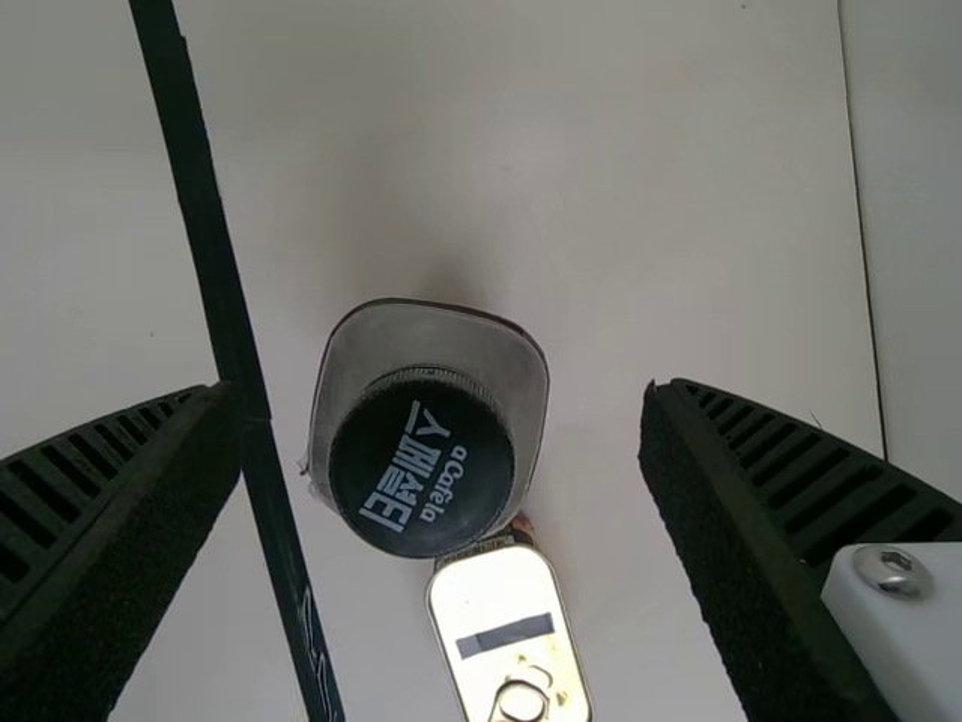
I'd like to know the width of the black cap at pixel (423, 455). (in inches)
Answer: 1.5
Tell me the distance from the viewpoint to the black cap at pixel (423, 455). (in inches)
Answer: 4.8
